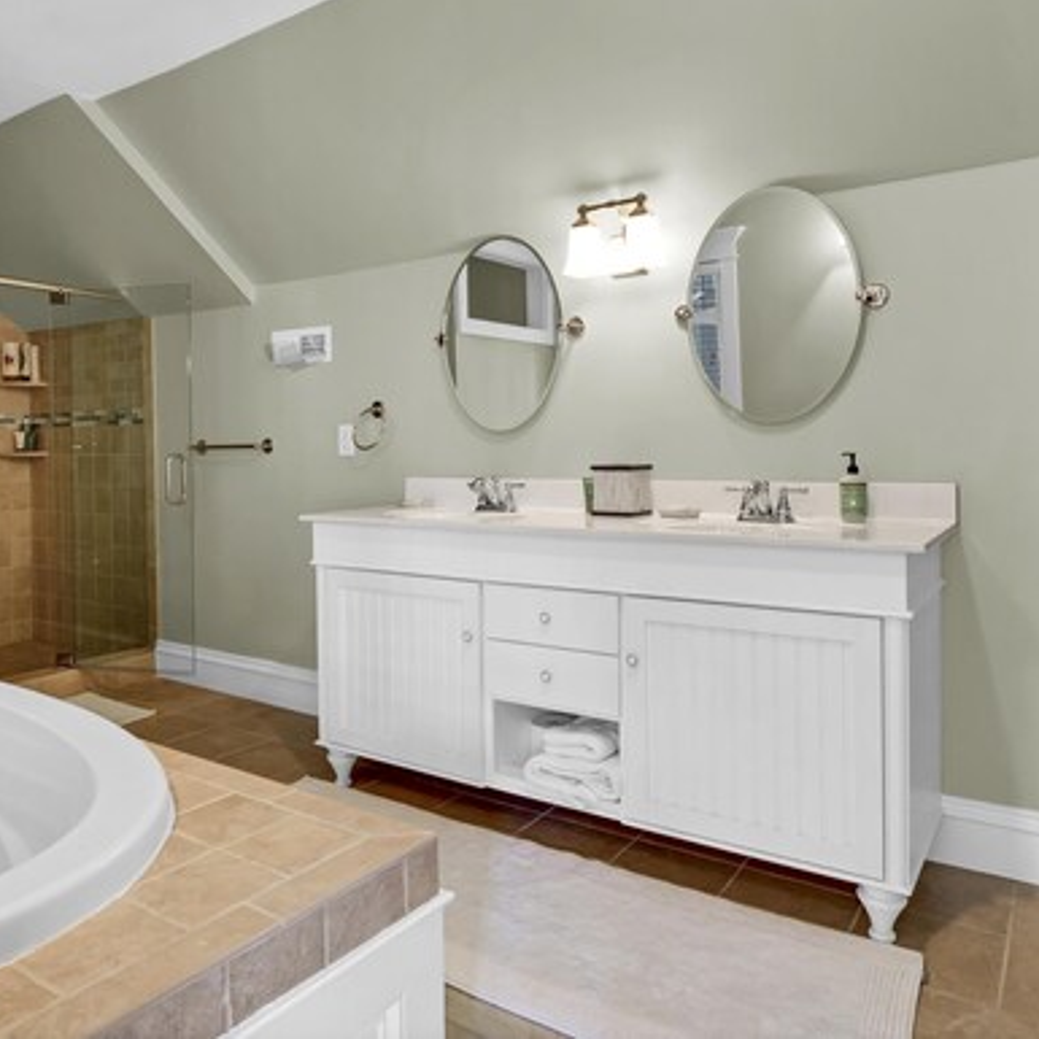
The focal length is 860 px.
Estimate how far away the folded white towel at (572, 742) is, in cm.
226.4
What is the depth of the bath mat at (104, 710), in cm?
355.7
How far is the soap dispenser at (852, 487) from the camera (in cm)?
221.1
